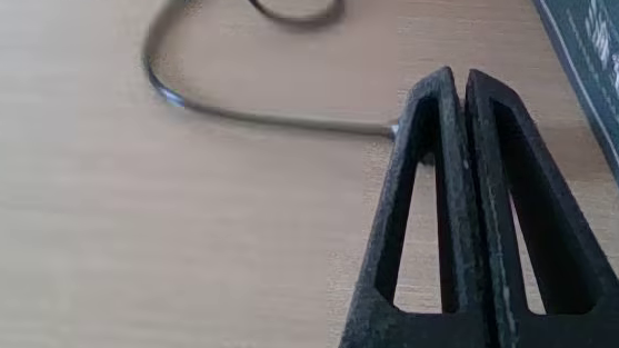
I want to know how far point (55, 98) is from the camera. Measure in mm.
about 328 mm
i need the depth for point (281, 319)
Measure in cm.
about 25.4 cm
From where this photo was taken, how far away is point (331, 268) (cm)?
about 26.3 cm
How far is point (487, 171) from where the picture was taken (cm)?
about 9.7 cm
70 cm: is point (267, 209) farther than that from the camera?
no
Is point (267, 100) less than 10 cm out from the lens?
no
